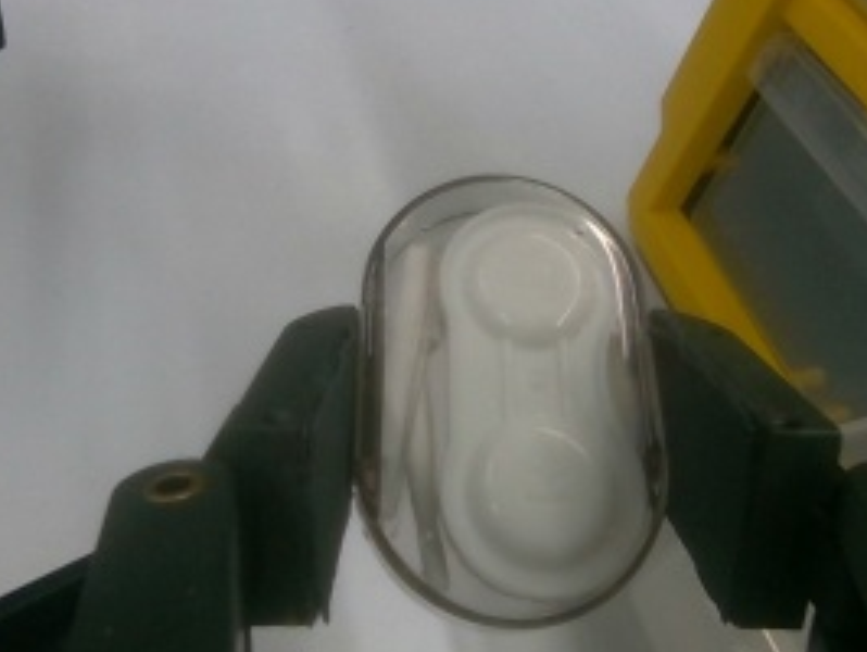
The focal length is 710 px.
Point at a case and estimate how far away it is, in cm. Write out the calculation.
Pixel: (506, 396)
Opposite edges: (510, 177), (510, 624)
Size in pixels = 624 - 177 = 447 px
Actual size ≈ 5.6 cm
Depth = focal length * actual size / size in pixels = 710 * 5.6 / 447 = 8.9 cm
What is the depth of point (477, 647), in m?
0.195
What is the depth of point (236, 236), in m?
0.264
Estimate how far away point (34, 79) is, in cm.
29.3
